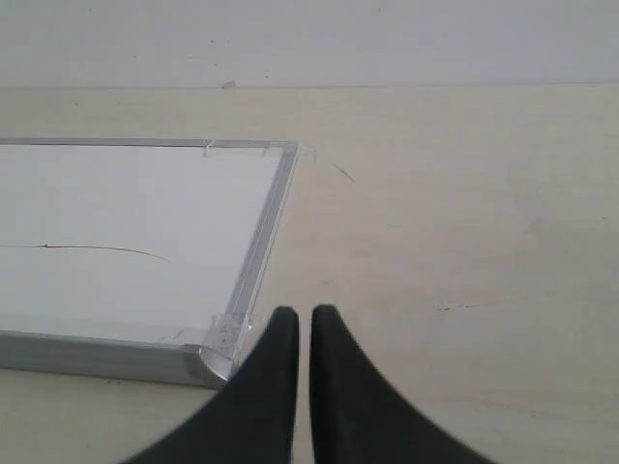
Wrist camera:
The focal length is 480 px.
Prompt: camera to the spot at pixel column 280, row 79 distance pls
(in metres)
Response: I'd say 0.661 metres.

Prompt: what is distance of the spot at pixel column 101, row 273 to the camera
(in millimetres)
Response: I'd estimate 366 millimetres.

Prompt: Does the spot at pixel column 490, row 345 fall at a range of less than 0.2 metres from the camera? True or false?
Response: False.

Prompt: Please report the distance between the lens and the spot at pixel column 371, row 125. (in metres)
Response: Somewhere near 0.548 metres.

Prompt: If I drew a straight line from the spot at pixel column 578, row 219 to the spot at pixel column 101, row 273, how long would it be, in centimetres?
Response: About 38.1 centimetres apart.

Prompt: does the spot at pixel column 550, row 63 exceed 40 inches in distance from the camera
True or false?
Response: False.

